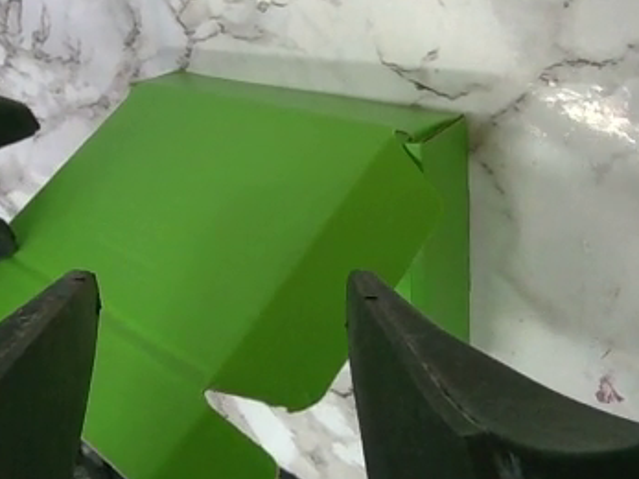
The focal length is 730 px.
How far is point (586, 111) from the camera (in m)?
0.17
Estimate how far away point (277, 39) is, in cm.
24.2
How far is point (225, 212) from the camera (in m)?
0.19
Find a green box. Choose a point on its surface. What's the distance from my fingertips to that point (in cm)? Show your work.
Where the fingertips would meet: at (220, 282), depth: about 14.9 cm
Green box: at (221, 205), depth: about 19.7 cm
Forward = object depth - fingertip depth = 19.7 - 14.9 = 4.8 cm
Right of the fingertips: about -0.2 cm
Down from the fingertips: about -1.4 cm
Straight-line distance = sqrt(forward^2 + right^2 + down^2) = sqrt(4.8^2 + (-0.2)^2 + (-1.4)^2) = 5.0 cm
